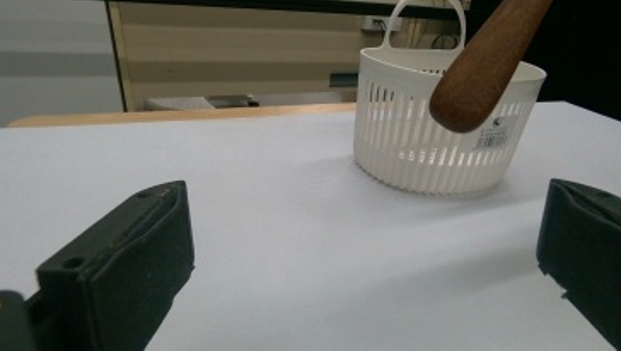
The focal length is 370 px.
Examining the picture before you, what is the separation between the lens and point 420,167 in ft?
0.962

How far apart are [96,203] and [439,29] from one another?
5.563 ft

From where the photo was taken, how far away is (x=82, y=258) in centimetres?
6.0

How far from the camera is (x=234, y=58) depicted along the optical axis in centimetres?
141.7

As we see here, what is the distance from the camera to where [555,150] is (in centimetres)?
41.5

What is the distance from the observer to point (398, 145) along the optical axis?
29.3 cm

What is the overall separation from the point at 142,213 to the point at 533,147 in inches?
17.95

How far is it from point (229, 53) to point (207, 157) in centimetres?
116.6

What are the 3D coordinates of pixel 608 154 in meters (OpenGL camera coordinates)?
(0.350, 0.025, -0.419)

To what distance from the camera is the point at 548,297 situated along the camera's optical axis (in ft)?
0.695

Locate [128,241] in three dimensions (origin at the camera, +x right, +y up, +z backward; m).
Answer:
(-0.033, -0.012, -0.068)

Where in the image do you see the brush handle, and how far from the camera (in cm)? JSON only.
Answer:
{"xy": [497, 48], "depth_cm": 17.7}

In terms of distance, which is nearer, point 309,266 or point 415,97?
point 309,266

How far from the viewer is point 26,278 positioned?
0.202 m

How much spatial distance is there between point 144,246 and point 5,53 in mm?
1423

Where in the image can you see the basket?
(439, 128)

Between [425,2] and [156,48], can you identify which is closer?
[156,48]

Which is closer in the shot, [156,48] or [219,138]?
[219,138]

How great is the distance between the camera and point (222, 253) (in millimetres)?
230
